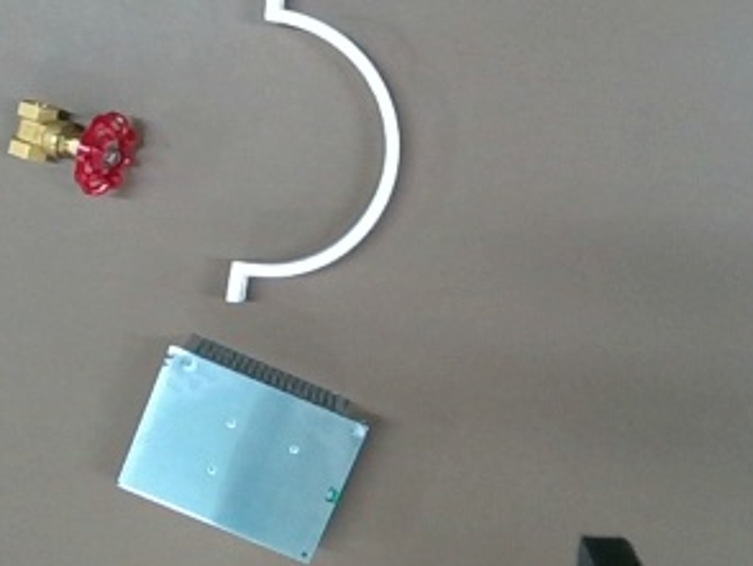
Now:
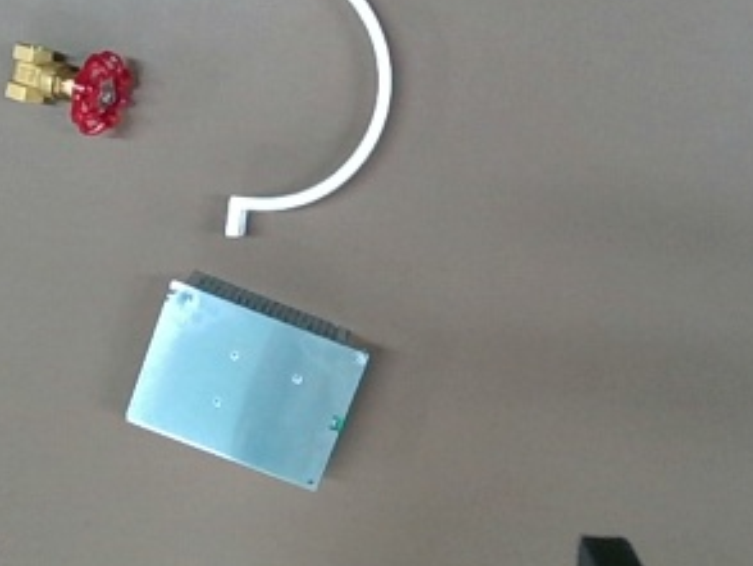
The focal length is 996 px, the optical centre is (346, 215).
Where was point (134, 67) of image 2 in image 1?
[139, 128]
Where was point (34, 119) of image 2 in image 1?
[37, 176]
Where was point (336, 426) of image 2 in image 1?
[332, 498]
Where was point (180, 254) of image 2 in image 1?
[179, 318]
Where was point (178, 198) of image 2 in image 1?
[178, 260]
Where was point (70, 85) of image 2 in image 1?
[74, 145]
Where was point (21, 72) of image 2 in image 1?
[25, 130]
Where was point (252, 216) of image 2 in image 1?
[253, 282]
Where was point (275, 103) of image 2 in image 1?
[280, 169]
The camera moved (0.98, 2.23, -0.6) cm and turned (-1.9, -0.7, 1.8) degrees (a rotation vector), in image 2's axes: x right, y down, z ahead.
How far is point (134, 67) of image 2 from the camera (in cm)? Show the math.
Same point in image 1: (139, 128)
Lens distortion: small
Without the rotation = (139, 128) rotated by (1.9, 0.7, -1.8) degrees = (148, 101)
Parallax in y = 101 − 67 = 34 px
Pixels from centre = 101 − 215 = -114 px
Depth = (focal length × move down − pixels from centre × move ahead) / parallax = (996 × 2.23 − (-114) × (-0.6)) / 34 = (2221.08 − 68.4) / 34 = 2152.68 / 34 = 63.3 cm
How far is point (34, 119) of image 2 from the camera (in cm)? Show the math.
Same point in image 1: (37, 176)
Lens distortion: small
Without the rotation = (37, 176) rotated by (1.9, 0.7, -1.8) degrees = (48, 153)
Parallax in y = 153 − 119 = 34 px
Pixels from centre = 153 − 215 = -62 px
Depth = (focal length × move down − pixels from centre × move ahead) / parallax = (996 × 2.23 − (-62) × (-0.6)) / 34 = (2221.08 − 37.2) / 34 = 2183.88 / 34 = 64.2 cm
